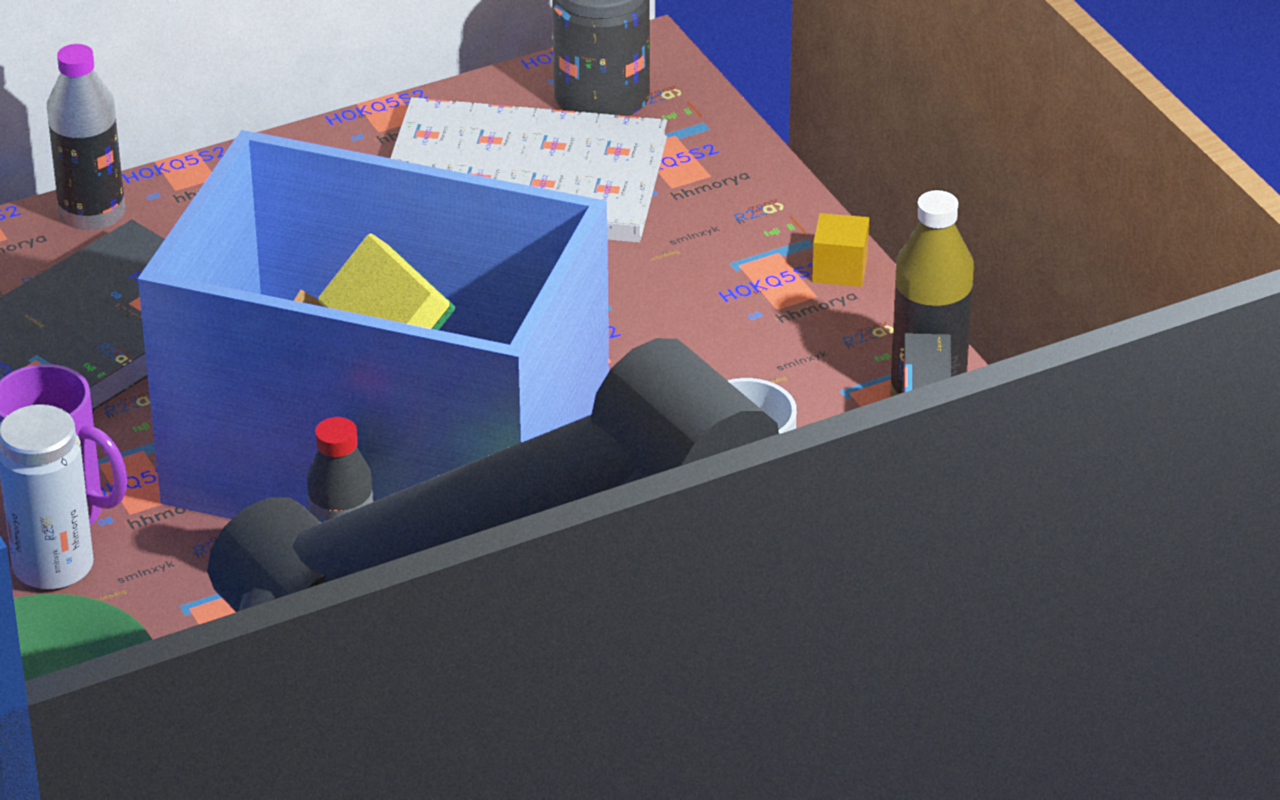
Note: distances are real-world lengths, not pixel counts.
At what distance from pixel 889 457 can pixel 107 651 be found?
759 millimetres

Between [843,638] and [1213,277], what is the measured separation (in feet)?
2.365

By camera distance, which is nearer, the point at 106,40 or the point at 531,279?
the point at 531,279

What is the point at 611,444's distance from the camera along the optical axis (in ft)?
8.958

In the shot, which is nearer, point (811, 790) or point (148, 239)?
point (811, 790)

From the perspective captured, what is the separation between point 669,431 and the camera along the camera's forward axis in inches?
105.85

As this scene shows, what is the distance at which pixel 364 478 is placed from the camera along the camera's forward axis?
121.03 inches

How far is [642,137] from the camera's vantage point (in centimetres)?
355.9

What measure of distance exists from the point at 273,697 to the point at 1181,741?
73.7 centimetres

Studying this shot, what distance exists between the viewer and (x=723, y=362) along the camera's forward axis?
3347 millimetres

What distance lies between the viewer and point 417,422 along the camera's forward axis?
3.073m

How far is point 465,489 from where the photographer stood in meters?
2.802

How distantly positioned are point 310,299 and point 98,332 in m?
0.251

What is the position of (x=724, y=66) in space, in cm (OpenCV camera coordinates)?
(9.9, -39.1, 485.6)

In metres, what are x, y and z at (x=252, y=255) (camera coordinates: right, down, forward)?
(-0.306, -0.114, 3.271)

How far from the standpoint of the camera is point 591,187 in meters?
3.503

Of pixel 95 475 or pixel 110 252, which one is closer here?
pixel 95 475

